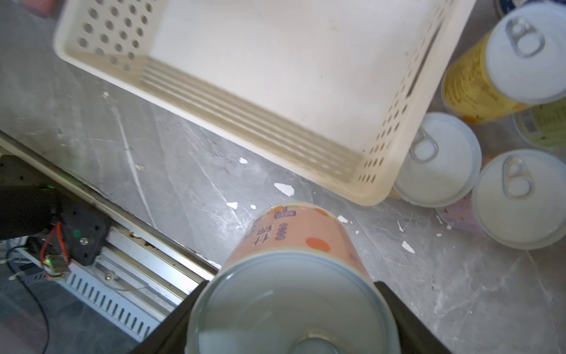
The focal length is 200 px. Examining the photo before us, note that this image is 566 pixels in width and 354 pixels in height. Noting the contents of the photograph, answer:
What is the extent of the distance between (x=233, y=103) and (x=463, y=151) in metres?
0.246

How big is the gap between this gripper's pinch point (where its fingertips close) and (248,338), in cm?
2.8

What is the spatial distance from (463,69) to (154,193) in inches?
14.92

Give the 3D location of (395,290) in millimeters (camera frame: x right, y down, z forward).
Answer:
(124, 121, 231)

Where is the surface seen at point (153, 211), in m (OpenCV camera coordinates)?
(-0.184, 0.043, 0.271)

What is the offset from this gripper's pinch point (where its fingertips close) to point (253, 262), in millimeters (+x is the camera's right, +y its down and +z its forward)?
(-13, -23, -26)

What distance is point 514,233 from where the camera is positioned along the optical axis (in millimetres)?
162

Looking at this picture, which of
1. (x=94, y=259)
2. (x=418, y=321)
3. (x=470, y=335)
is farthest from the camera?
(x=94, y=259)

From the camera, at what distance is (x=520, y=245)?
6.37 inches

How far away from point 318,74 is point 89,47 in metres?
0.255

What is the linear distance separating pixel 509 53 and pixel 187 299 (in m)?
0.276

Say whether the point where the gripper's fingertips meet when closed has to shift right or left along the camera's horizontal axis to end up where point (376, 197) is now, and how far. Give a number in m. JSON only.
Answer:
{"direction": "right", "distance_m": 0.068}

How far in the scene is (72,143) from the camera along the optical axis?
0.952 ft

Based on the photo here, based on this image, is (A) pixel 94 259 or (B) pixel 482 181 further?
(A) pixel 94 259

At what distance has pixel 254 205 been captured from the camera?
0.253 meters

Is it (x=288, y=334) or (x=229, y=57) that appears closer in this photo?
(x=288, y=334)

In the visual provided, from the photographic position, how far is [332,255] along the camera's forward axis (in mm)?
69

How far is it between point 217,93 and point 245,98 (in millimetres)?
39

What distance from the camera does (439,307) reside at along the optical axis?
22.5 cm

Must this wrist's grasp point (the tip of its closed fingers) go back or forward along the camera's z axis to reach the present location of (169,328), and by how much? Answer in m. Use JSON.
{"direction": "back", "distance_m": 0.027}

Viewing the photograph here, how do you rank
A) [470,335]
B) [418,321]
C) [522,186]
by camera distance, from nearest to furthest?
[418,321] < [522,186] < [470,335]

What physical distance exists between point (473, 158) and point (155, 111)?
0.361m

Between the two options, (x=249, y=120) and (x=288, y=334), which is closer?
(x=288, y=334)

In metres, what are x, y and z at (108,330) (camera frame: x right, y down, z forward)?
(-0.243, 0.192, 0.268)

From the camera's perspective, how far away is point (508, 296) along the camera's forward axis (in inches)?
8.53

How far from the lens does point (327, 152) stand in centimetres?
24.0

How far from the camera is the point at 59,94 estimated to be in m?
0.293
